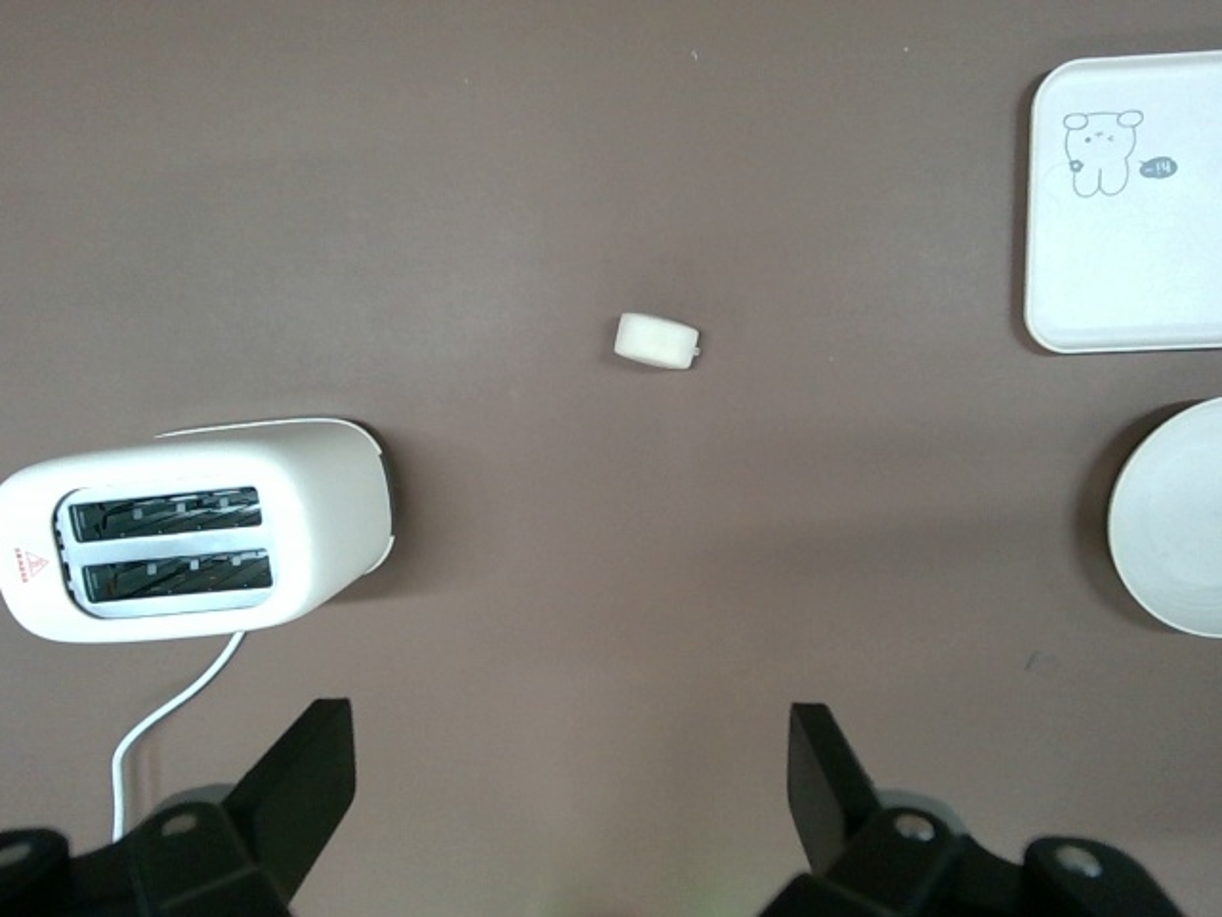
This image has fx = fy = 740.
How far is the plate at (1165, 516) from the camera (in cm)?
61.3
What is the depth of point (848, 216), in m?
0.589
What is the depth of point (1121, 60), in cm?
56.2
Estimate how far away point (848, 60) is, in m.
0.573
